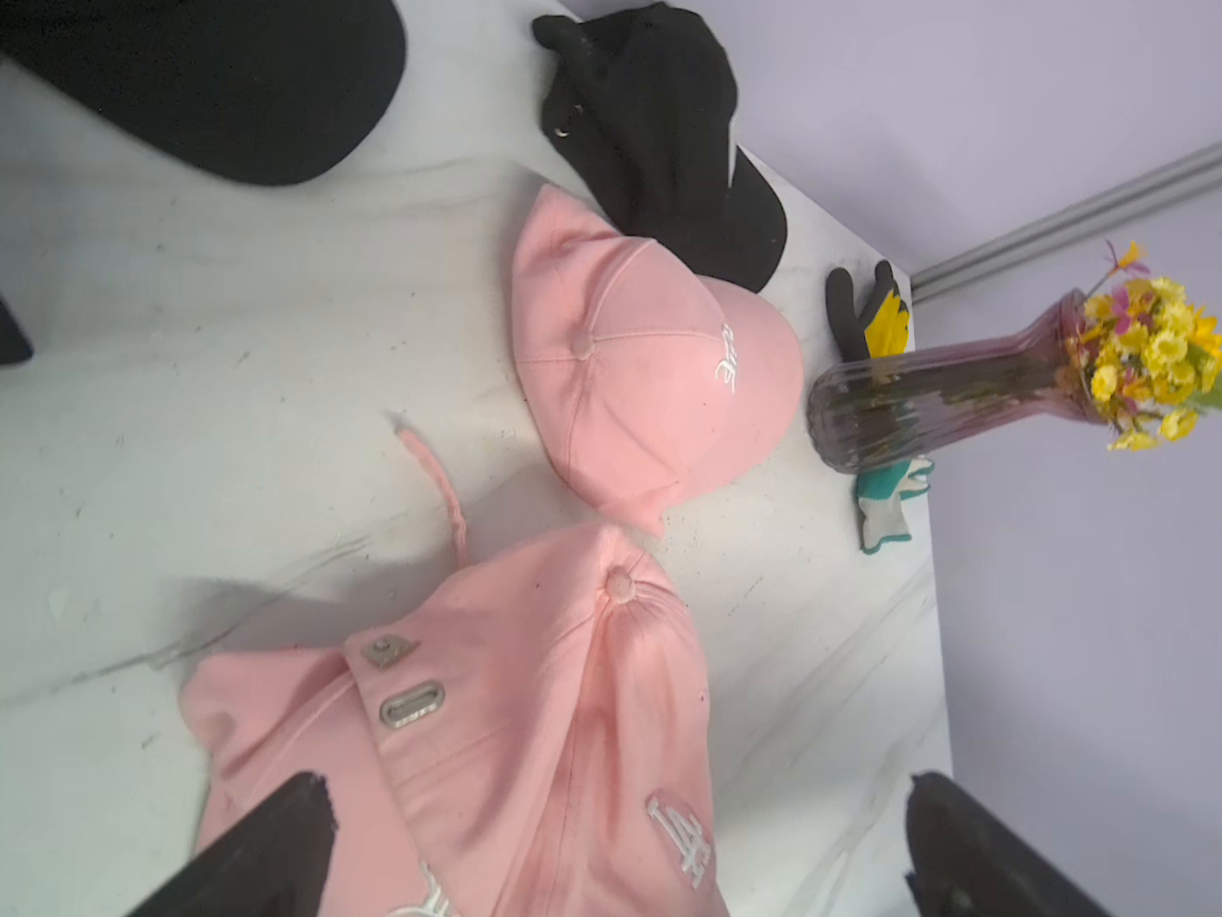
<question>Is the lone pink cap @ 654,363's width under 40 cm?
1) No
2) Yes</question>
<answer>2) Yes</answer>
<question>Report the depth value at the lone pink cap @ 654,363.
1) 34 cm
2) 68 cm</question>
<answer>1) 34 cm</answer>
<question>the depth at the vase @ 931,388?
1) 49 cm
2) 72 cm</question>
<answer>1) 49 cm</answer>
